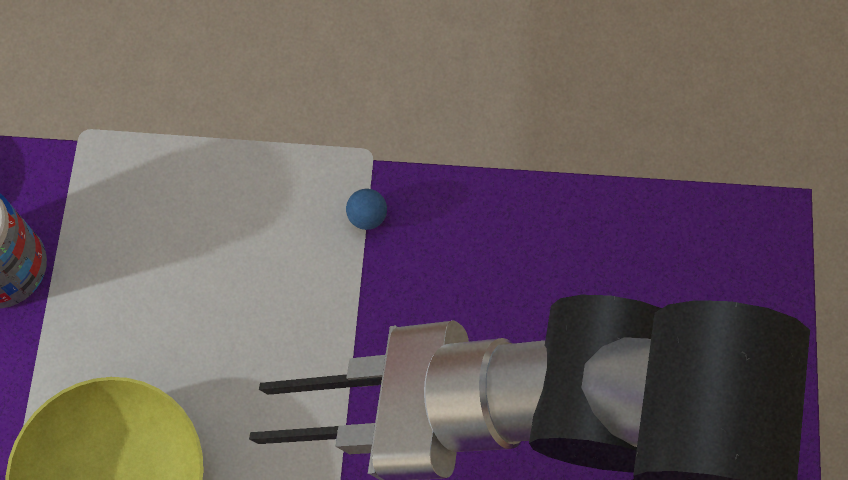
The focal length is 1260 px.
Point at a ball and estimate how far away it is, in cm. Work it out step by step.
Location: (366, 209)
Edge pixels: (346, 209), (386, 209)
Apparent size = 386 - 346 = 40 px
Real size: about 3.8 cm
Depth = focal length * real size / apparent size = 1260 * 3.8 / 40 = 119.7 cm
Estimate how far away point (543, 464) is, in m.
1.159
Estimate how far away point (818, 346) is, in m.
2.104
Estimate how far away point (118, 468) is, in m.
1.156
